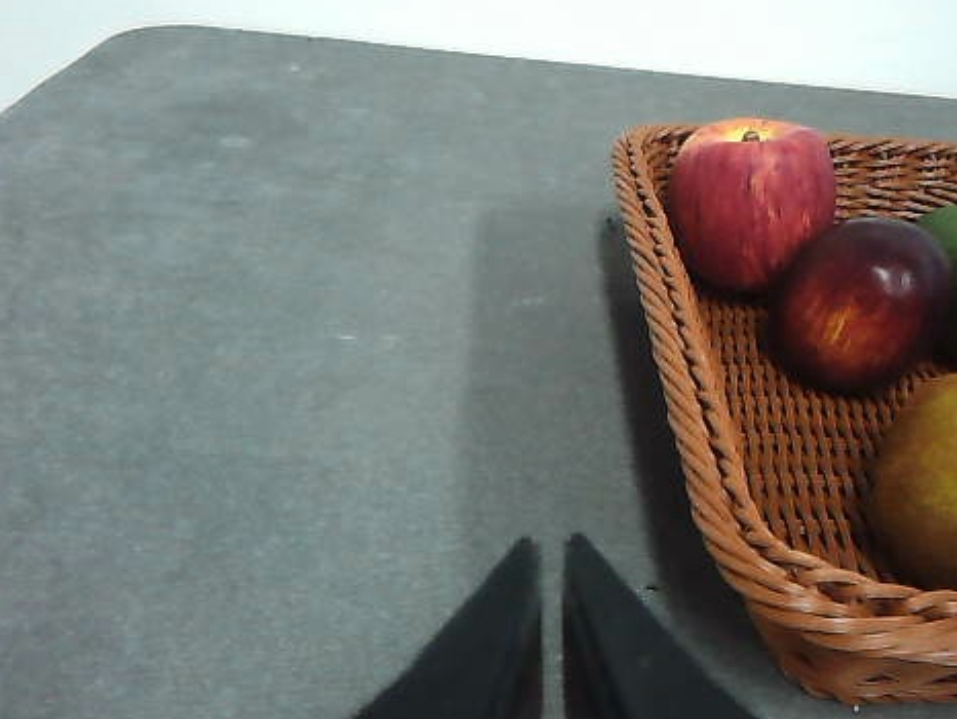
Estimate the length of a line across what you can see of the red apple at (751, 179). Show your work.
True size ≈ 7.3 cm
Edge pixels: (751, 118), (751, 290)
Apparent size = 290 - 118 = 172 px
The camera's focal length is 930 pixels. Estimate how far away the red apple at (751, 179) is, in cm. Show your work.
Distance = focal length · true size / apparent size = 930 · 7.3 / 172 = 39.5 cm
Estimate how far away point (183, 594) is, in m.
0.256
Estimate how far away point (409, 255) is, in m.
0.432
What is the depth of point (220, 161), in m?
0.499
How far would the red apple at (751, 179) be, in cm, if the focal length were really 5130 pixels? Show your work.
Distance = focal length · true size / apparent size = 5130 · 7.3 / 172 = 217.7 cm
